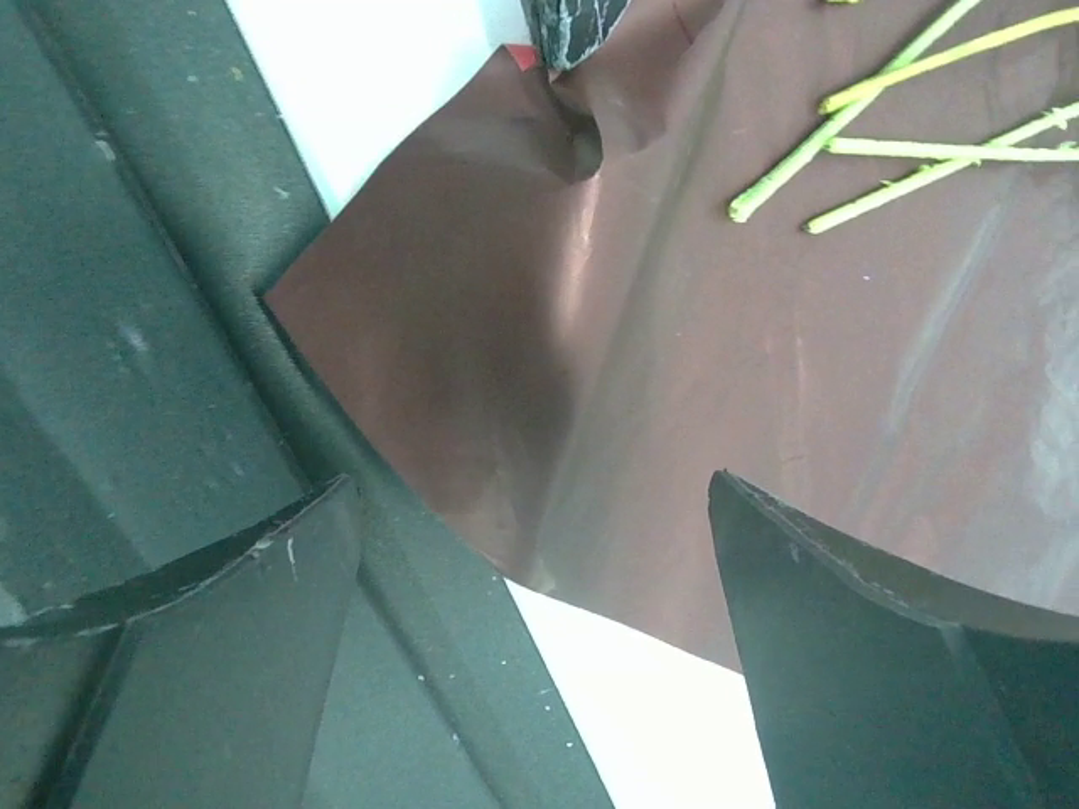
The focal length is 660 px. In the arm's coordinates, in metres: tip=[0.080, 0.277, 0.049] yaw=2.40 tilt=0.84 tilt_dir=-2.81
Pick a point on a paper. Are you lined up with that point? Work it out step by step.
Paper: pixel (708, 302)
Going straight down, the gripper lands at: (466, 447)
Gap right in the image: about 0.087 m
Gap up in the image: about 0.040 m
Image right, in the arm's axes = (cos(yaw), sin(yaw)) = (cos(2.40), sin(2.40)) = (-0.737, 0.675)
Image up, in the arm's axes = (-sin(yaw), cos(yaw)) = (-0.675, -0.737)
Move = gap right * image right + gap up * image up = 0.087 * (-0.737, 0.675) + 0.040 * (-0.675, -0.737) = (-0.091, 0.029) m
New position = tip + move = (0.080, 0.277) + (-0.091, 0.029) = (-0.011, 0.306) m
Length of the move = sqrt((-0.091)^2 + 0.029^2) = 0.096 m
Lined up (within 0.02 m)? 0.096 >= 0.02, so no
